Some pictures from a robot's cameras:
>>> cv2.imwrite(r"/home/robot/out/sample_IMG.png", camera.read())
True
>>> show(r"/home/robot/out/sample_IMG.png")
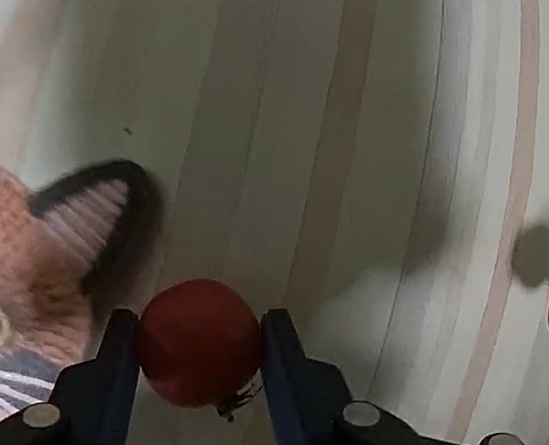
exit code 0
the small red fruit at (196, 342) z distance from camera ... 10.4cm
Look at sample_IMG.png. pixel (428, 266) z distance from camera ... 16.2cm
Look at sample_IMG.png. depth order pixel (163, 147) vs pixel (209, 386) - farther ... Pixel (163, 147)
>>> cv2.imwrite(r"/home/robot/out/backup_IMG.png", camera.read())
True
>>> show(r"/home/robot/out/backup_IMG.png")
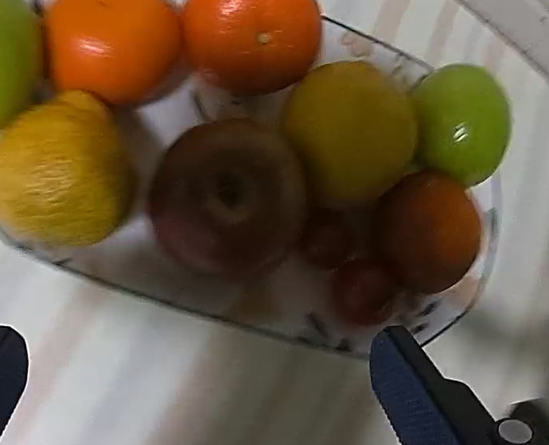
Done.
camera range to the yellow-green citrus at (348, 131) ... 19.1cm
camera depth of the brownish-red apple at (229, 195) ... 16.8cm
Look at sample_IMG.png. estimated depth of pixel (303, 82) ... 14.1cm
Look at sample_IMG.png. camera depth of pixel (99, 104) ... 12.2cm
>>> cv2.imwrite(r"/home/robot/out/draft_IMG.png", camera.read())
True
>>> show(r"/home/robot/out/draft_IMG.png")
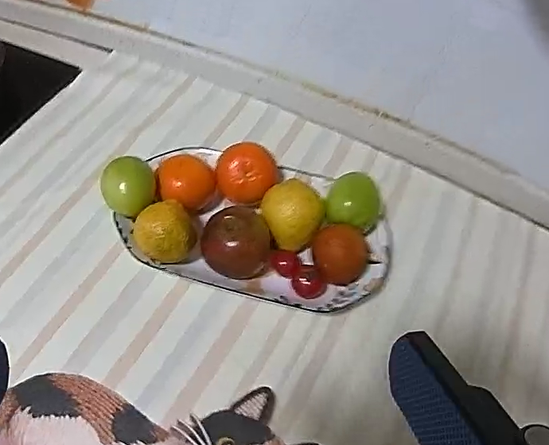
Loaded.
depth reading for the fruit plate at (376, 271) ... 45.9cm
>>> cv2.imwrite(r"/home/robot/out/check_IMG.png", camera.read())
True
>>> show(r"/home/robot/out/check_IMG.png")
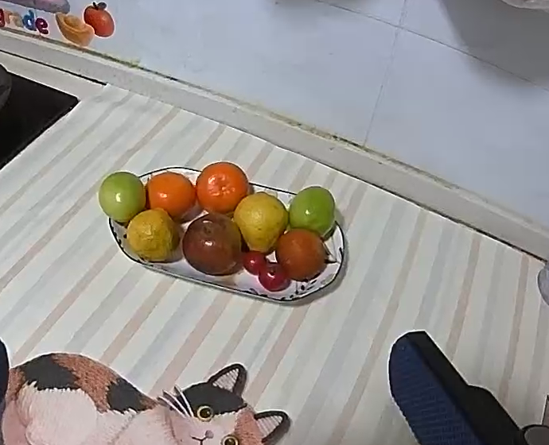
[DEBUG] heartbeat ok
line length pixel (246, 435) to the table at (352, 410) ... 11.0cm
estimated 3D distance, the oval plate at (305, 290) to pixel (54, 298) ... 27.6cm
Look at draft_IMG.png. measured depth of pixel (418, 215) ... 53.6cm
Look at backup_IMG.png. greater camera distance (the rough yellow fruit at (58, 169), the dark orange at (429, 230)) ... The dark orange
